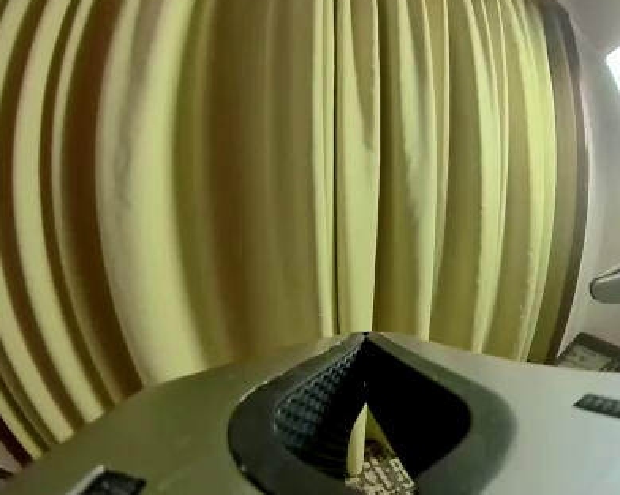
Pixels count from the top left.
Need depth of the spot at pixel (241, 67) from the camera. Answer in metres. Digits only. 0.462
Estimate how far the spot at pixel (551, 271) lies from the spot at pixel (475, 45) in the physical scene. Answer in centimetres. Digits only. 114.9
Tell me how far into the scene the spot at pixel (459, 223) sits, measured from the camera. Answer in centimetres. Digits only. 70.0
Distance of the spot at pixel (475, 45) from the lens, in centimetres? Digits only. 52.6
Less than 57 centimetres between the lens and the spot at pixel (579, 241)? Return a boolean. False
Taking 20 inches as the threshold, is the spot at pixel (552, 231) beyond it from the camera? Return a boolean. True
